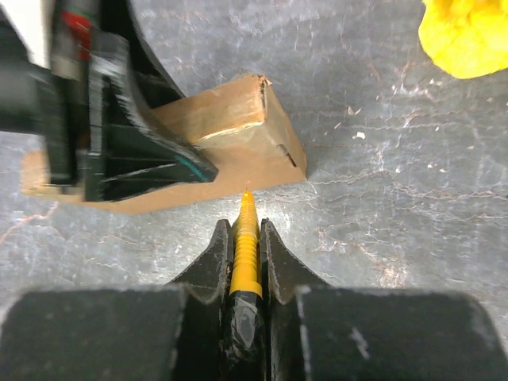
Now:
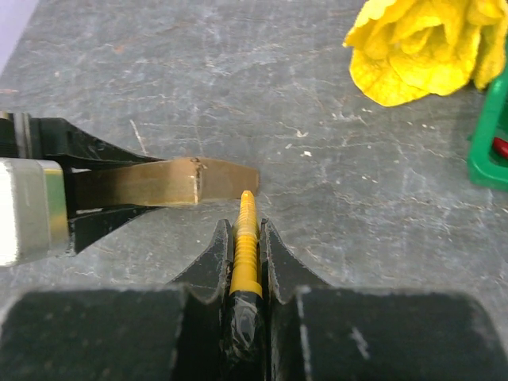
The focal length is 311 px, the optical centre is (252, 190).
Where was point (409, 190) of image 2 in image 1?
[484, 183]
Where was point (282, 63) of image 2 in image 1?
[328, 18]
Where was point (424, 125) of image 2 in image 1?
[507, 104]
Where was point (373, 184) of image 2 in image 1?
[440, 174]
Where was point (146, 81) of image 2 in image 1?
[157, 40]
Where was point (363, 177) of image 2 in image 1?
[429, 165]
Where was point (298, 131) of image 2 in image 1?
[348, 107]
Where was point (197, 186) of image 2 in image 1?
moved
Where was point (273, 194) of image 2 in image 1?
[320, 182]
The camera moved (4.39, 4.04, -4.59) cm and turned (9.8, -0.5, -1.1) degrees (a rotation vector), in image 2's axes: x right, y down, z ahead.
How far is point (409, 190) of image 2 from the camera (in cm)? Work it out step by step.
Same point in image 1: (484, 183)
Lens distortion: small
With the camera's turn undone = (484, 183) rotated by (-9.8, 0.5, 1.1) degrees = (491, 241)
Shift in x = 491 − 409 = 82 px
Pixels from centre = 491 − 252 = 239 px
Depth = (focal length × move right − pixels from centre × move ahead) / shift = (311 × 4.39 − 239 × (-4.59)) / 82 = (1365.29 − (-1097.01)) / 82 = 2462.3 / 82 = 30.0 cm
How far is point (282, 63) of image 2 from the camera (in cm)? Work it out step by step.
Same point in image 1: (328, 18)
Lens distortion: small
With the camera's turn undone = (328, 18) rotated by (-9.8, 0.5, 1.1) degrees = (328, 83)
Shift in x = 328 − 282 = 46 px
Pixels from centre = 328 − 252 = 76 px
Depth = (focal length × move right − pixels from centre × move ahead) / shift = (311 × 4.39 − 76 × (-4.59)) / 46 = (1365.29 − (-348.84)) / 46 = 1714.13 / 46 = 37.3 cm
